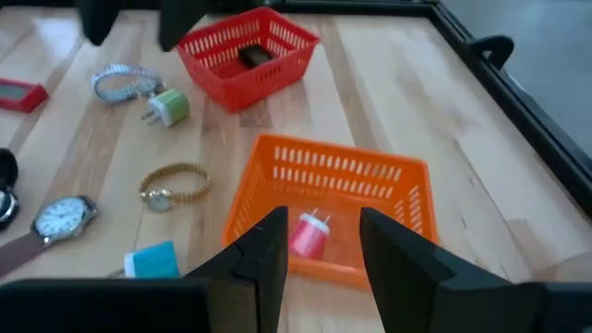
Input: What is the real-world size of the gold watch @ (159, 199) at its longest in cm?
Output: around 6 cm
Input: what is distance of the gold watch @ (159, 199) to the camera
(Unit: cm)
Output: around 27 cm
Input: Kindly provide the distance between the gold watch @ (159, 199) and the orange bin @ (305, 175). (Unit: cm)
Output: around 14 cm
